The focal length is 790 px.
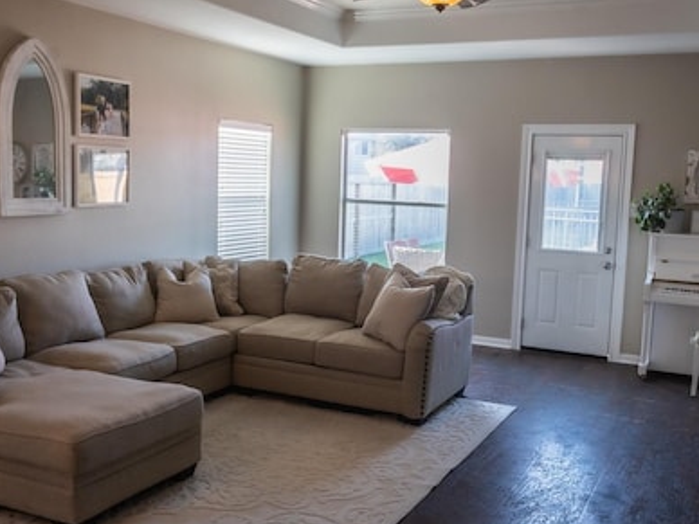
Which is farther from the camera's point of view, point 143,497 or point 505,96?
point 505,96

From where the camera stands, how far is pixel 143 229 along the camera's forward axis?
601cm

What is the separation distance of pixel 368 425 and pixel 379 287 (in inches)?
43.7

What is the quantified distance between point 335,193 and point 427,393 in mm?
3454

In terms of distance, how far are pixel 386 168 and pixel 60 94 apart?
11.3ft

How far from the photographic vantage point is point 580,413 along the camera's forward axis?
5326 mm

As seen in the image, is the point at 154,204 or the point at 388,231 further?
the point at 388,231

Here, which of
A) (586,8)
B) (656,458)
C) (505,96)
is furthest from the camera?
(505,96)

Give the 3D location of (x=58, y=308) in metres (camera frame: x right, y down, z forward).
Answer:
(-1.71, 0.28, 4.61)

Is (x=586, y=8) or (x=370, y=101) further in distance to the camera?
(x=370, y=101)

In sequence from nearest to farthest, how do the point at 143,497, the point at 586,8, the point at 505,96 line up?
the point at 143,497
the point at 586,8
the point at 505,96

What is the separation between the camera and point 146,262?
5707mm

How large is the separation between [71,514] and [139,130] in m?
3.37

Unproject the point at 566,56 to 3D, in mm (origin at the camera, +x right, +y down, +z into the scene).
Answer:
(1834, -1737, 6706)

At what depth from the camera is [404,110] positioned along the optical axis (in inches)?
294

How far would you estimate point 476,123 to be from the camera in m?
7.18

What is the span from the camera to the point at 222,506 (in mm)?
3634

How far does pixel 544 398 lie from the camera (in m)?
5.63

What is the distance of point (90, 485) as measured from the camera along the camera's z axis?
129 inches

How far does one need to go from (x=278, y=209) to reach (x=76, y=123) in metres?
2.69

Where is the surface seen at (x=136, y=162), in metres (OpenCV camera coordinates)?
(-1.60, -0.74, 5.87)

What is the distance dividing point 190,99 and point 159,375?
2.61 metres

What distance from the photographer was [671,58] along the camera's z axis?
21.0 ft
